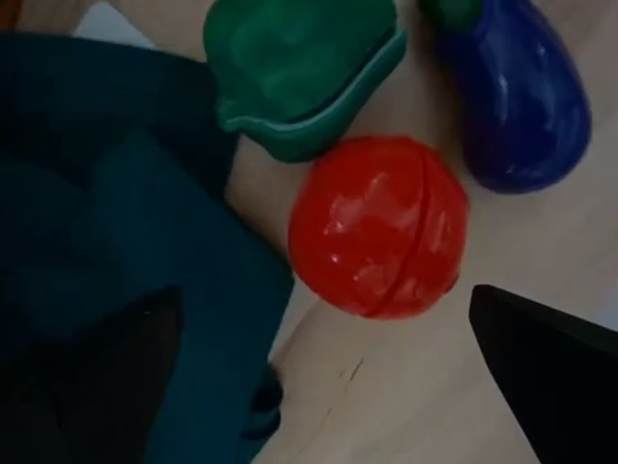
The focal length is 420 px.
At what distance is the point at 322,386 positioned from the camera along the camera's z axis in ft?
0.558

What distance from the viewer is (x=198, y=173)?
13.8cm

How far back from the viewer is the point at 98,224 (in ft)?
0.424

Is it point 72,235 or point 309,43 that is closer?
point 309,43

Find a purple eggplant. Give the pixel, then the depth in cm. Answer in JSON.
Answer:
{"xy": [520, 89], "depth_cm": 11.4}

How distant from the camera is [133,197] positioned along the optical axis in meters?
0.127

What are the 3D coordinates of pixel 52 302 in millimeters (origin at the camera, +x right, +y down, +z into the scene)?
(-83, 23, 131)

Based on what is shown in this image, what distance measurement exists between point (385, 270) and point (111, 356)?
0.217 ft

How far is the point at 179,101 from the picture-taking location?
130 mm

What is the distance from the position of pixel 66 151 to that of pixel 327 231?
0.089 m

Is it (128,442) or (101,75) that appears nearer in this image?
(128,442)

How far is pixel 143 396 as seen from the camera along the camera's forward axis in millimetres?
83

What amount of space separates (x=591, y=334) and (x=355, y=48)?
0.273ft

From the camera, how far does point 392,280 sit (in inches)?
4.26

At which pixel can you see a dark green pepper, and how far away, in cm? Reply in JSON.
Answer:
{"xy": [301, 58], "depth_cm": 10.2}

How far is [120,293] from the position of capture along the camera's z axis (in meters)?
0.133

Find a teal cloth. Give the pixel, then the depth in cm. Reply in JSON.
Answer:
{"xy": [30, 221], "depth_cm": 12.8}

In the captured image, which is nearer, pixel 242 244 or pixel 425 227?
pixel 425 227

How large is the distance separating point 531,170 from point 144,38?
0.404 ft

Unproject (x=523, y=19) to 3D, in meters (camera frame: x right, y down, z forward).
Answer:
(0.057, -0.056, 0.112)
